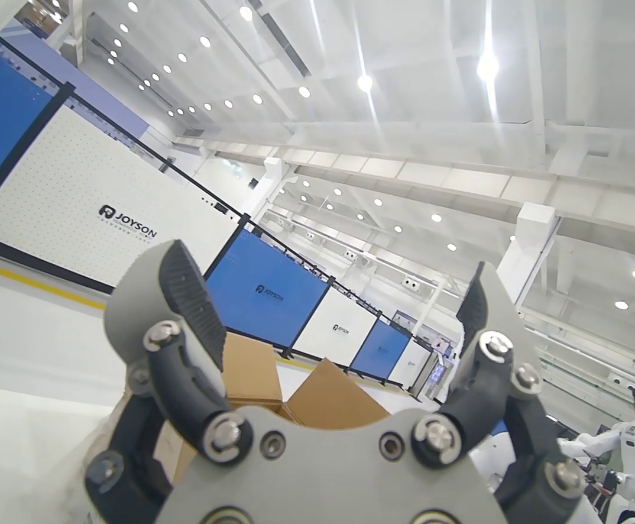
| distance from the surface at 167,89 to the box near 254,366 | 1776 cm |
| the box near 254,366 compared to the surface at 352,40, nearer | the box near 254,366 |
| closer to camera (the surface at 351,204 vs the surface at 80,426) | the surface at 80,426 |
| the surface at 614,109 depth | 525 cm |
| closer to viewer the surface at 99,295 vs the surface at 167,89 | the surface at 99,295 |
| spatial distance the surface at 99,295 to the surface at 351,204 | 1141 cm |
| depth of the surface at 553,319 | 952 cm |
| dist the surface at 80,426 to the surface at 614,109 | 922 cm |
